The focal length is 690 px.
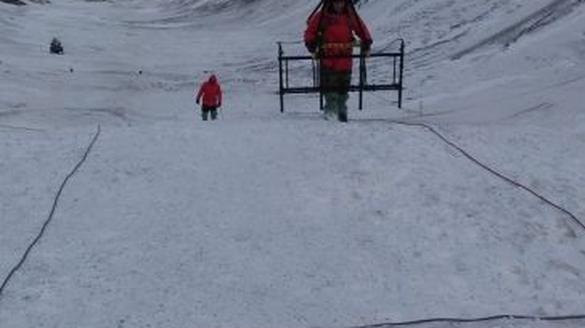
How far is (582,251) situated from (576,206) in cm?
99

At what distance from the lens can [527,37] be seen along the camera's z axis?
14.1 metres

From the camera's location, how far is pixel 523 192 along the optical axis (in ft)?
21.6

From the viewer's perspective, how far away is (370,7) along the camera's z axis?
2848cm

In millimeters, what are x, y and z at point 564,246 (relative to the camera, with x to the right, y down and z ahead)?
(2214, 673, 5584)

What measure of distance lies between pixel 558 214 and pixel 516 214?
39cm

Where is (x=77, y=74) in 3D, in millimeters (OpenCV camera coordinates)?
(-6463, -2684, 21145)

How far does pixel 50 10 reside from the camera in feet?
163

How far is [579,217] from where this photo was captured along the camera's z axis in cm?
616

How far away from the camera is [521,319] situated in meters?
4.49

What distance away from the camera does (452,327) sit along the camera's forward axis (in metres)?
4.38

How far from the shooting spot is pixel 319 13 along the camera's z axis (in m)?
10.6

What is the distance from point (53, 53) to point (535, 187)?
72.1ft

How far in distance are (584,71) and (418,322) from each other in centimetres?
838

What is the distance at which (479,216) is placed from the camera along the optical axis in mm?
6045

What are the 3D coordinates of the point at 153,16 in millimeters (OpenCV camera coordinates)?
(-11371, -12037, 57412)
